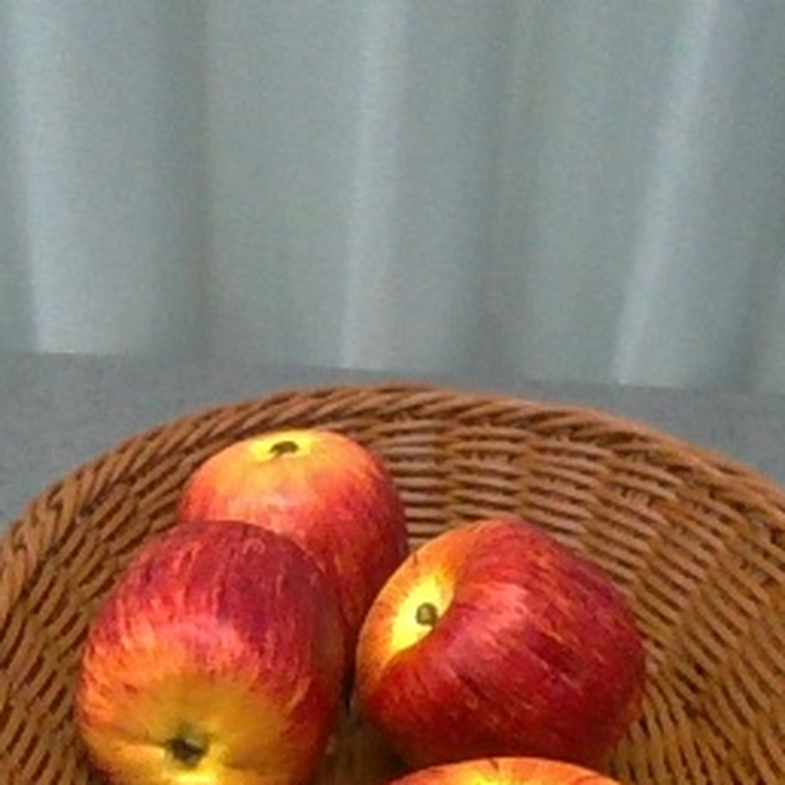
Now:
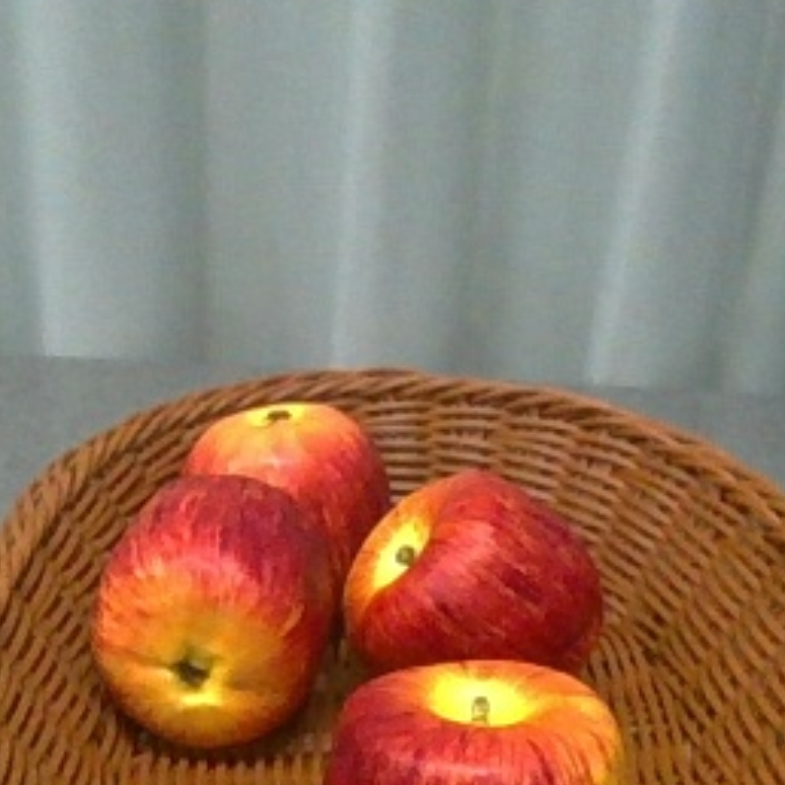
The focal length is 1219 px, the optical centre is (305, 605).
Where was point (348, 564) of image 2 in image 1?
[361, 617]
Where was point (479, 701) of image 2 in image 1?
out of view
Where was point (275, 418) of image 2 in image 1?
[280, 451]
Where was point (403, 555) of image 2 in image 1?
[423, 613]
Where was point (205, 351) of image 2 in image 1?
[207, 347]
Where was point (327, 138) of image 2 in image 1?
[337, 122]
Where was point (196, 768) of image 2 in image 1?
out of view
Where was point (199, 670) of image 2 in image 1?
[194, 748]
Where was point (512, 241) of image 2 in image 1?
[534, 232]
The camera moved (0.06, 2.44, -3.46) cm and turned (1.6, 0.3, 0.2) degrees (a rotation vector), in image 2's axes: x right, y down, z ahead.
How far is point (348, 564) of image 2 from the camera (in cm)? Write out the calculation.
Match in image 1: (361, 617)
Lens distortion: small
With the camera's turn undone = (361, 617) rotated by (-1.6, -0.3, -0.2) degrees = (355, 651)
Parallax in y = 651 - 564 = 87 px
Pixels from centre = 651 - 605 = 46 px
Depth = (focal length × move down - pixels from centre × move ahead) / parallax = (1219 × 2.44 - 46 × (-3.46)) / 87 = (2974.36 - (-159.16)) / 87 = 3133.52 / 87 = 36.0 cm
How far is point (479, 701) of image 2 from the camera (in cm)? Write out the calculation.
Match in image 1: out of view, so can't triangulate
Depth ≈ 25.3 cm
